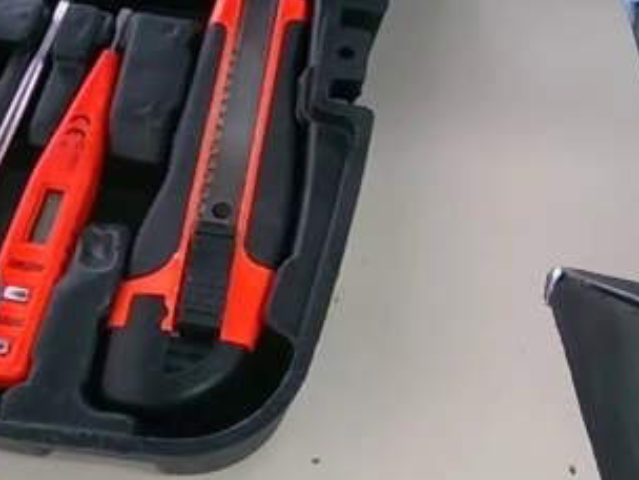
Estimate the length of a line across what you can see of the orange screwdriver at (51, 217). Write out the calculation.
Real size ≈ 1.8 cm
Edge pixels: (17, 204), (80, 229)
Size in pixels = √((80 − 17)² + (229 − 204)²) = 68 px
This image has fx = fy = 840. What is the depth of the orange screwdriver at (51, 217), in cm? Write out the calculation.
Depth = focal length × real size ÷ size in pixels = 840 × 1.8 ÷ 68 = 22.2 cm
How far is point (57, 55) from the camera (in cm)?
24.6
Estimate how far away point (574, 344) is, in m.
0.10
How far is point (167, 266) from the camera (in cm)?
21.0
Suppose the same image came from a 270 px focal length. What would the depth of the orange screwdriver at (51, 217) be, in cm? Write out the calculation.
Depth = focal length × real size ÷ size in pixels = 270 × 1.8 ÷ 68 = 7.1 cm
